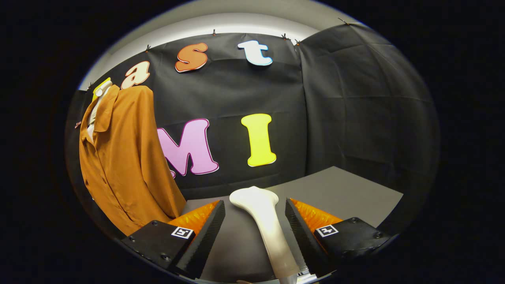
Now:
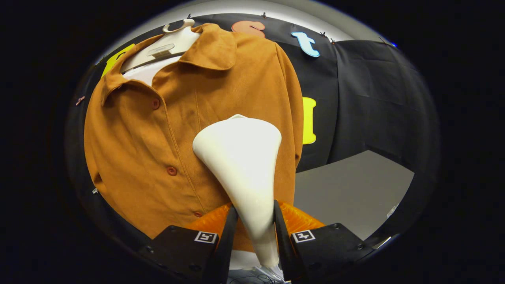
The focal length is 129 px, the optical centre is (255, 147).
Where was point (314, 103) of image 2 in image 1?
[269, 118]
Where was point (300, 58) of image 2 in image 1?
[248, 72]
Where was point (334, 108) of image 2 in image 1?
[300, 119]
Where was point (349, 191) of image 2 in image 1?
[237, 229]
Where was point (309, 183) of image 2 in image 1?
hidden
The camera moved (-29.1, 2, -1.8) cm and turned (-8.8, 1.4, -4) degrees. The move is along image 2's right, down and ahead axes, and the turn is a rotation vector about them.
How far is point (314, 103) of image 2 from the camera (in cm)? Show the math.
Match in image 1: (269, 118)
Lens distortion: too large to triangulate
Depth ≈ 71.4 cm
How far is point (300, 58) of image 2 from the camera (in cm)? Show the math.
Match in image 1: (248, 72)
Lens distortion: too large to triangulate
Depth ≈ 56.2 cm
